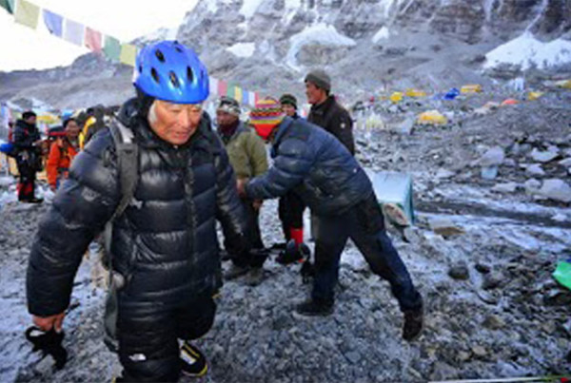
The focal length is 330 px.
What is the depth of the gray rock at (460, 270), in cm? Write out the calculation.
Edges: (448, 271), (469, 271)
Actual size ~ 26.5 cm
Size in pixels = 469 - 448 = 21 px
Distance = focal length * actual size / size in pixels = 330 * 26.5 / 21 = 416.4 cm
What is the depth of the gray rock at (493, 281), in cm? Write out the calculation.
Edges: (482, 278), (504, 278)
Actual size ~ 26.7 cm
Size in pixels = 504 - 482 = 22 px
Distance = focal length * actual size / size in pixels = 330 * 26.7 / 22 = 400.5 cm
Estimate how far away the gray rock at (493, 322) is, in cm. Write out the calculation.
Edges: (482, 322), (505, 322)
Actual size ~ 21.8 cm
Size in pixels = 505 - 482 = 23 px
Distance = focal length * actual size / size in pixels = 330 * 21.8 / 23 = 312.8 cm
